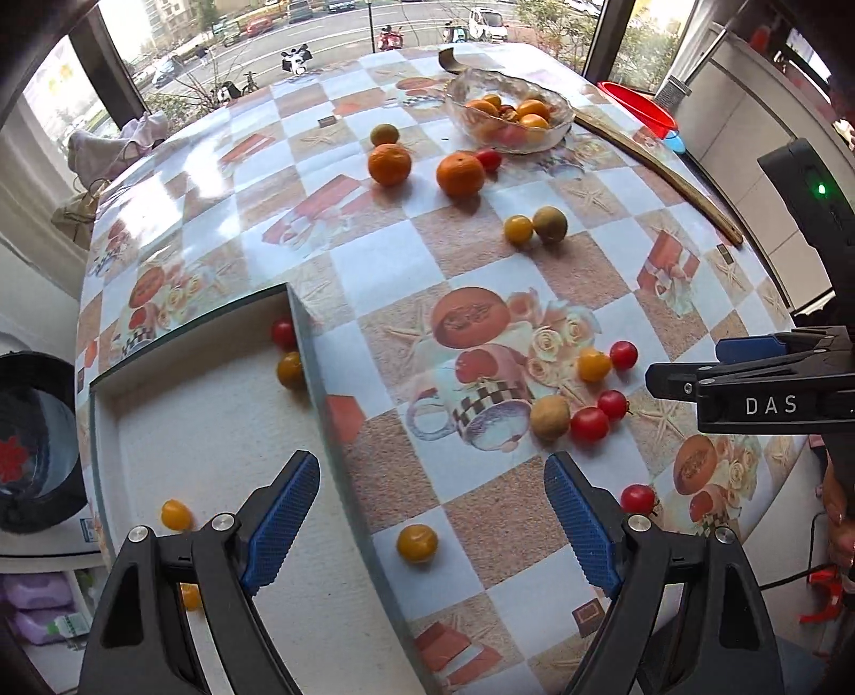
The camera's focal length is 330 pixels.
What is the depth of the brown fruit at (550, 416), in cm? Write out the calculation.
True size ≈ 2.8 cm
Endpoints: (550, 394), (550, 442)
Apparent size = 442 - 394 = 48 px
Distance = focal length × true size / apparent size = 330 × 2.8 / 48 = 19.2 cm
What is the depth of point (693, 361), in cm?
20.6
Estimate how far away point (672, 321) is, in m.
0.215
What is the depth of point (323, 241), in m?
0.231
